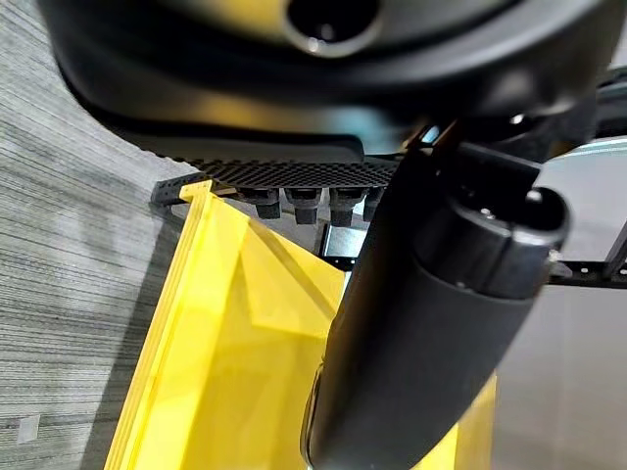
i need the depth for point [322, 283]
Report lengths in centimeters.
76.1
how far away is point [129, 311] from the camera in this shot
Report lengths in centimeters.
56.8
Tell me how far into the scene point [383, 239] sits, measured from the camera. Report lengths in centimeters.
6.7
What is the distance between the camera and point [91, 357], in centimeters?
52.1
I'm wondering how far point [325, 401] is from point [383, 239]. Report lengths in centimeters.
6.0
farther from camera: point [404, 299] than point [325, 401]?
no
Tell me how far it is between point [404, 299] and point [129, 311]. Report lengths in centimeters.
65.1
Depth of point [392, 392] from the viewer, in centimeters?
7.8
